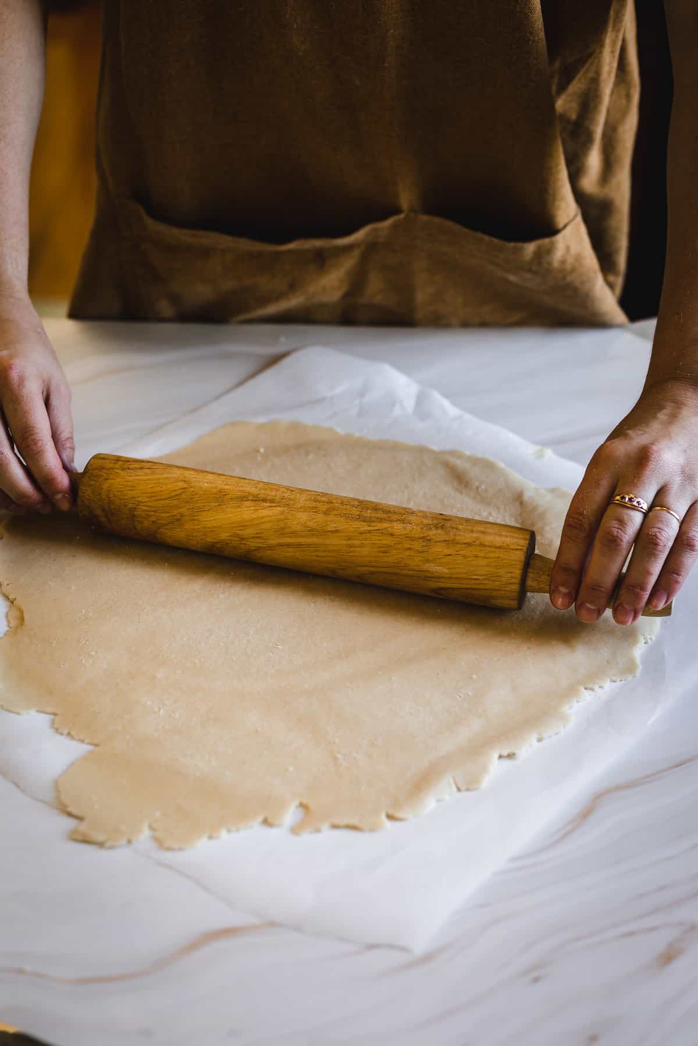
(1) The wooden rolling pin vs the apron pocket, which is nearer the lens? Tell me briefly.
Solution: That would be the wooden rolling pin.
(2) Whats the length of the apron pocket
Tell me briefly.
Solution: Maybe 41.7 cm.
